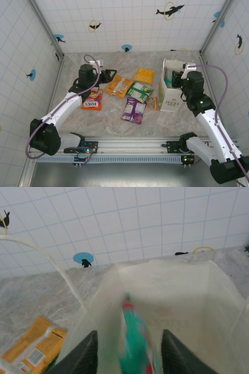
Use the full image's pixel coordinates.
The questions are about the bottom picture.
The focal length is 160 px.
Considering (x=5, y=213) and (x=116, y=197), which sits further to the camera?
(x=5, y=213)

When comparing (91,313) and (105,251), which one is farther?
(105,251)

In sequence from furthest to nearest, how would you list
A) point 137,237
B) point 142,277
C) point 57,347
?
point 137,237 → point 57,347 → point 142,277

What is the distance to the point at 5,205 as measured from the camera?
1.699 ft

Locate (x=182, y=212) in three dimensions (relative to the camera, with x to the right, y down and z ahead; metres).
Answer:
(0.185, -0.217, 0.493)

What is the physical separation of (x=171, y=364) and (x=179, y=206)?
507 millimetres

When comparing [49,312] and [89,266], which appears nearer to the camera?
[49,312]

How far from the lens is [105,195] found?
476mm

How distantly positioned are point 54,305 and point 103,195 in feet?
1.292

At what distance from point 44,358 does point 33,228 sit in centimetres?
44.5

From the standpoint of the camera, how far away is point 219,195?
0.451 m

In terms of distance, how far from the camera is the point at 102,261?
0.660 metres

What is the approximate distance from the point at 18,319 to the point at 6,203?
0.383 meters

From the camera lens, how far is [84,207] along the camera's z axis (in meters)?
0.506

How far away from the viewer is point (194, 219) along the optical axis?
507mm

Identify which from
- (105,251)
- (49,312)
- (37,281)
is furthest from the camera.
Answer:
(37,281)

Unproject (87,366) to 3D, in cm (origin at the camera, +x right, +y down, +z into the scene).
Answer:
(-1.8, 4.2, 7.7)

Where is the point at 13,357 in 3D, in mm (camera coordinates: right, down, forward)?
(-285, 195, 401)

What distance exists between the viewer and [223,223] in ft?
1.666

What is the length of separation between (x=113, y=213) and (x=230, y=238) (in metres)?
0.422

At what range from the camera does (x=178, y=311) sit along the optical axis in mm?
247

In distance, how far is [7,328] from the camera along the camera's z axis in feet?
1.705

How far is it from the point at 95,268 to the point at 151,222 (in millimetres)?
278
